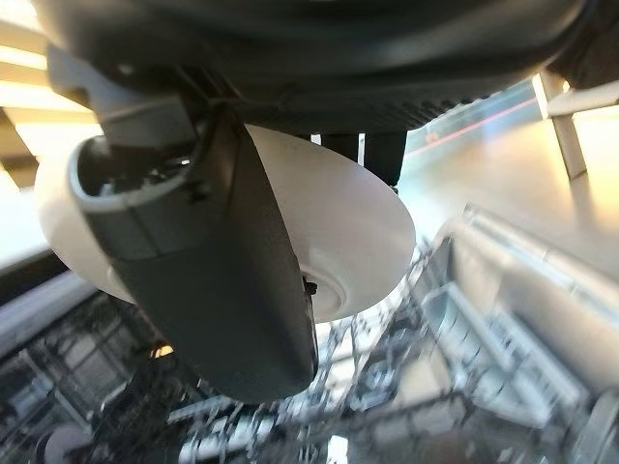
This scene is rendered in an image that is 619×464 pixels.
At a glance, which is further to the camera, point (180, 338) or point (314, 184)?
point (314, 184)

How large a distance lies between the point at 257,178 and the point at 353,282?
0.069 metres

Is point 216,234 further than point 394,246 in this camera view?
No

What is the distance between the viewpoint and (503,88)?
0.062 meters

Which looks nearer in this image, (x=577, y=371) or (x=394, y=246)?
(x=394, y=246)

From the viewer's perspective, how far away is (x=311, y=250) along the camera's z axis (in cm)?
10.3

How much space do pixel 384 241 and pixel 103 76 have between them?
0.303 feet

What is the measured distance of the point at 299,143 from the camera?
9.1 centimetres

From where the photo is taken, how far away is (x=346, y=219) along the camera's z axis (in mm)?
101

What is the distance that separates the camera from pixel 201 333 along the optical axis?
0.217ft

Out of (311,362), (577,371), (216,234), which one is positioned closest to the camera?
(216,234)

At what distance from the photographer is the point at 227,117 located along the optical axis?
5.6 cm

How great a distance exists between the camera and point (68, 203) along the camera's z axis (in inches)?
3.79

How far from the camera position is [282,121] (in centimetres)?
7.3

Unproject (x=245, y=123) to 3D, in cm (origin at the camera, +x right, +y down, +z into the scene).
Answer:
(-1.5, -2.9, 7.1)

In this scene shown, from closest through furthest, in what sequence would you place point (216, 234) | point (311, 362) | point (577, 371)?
1. point (216, 234)
2. point (311, 362)
3. point (577, 371)

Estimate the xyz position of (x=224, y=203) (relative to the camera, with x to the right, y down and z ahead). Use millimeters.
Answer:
(-15, -7, 52)

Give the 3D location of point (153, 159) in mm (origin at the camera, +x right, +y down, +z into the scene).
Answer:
(-27, -14, 51)

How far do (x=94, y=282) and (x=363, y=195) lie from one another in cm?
11.6

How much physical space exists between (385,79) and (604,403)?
287 mm

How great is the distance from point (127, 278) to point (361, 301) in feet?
0.304

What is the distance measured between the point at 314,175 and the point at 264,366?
0.058m

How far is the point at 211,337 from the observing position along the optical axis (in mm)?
67
